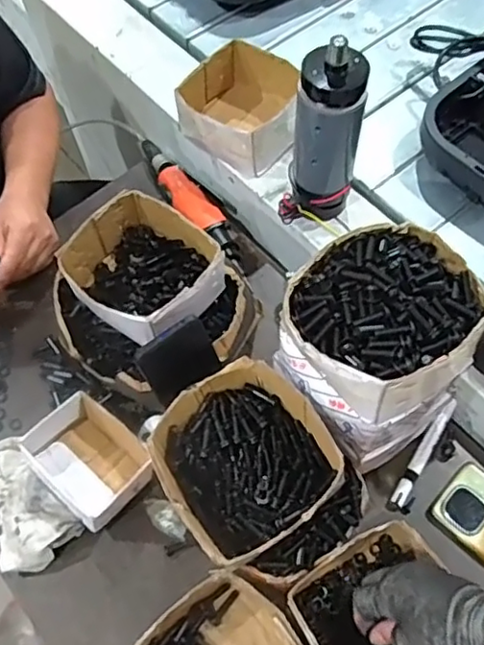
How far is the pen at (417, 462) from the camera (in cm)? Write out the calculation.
Opposite edges: (449, 397), (394, 512)
True span across the view ≈ 14.3 cm
Apparent span = √((449 - 394)² + (512 - 397)²) = 127 px
Focal length ≈ 610 px
Depth = focal length × true span / apparent span = 610 × 14.3 / 127 = 68.7 cm
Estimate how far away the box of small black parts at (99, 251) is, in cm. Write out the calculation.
Opposite edges: (88, 217), (199, 317)
True span across the view ≈ 17.1 cm
Apparent span = √((199 - 88)² + (317 - 217)²) = 149 px
Depth = focal length × true span / apparent span = 610 × 17.1 / 149 = 70.0 cm
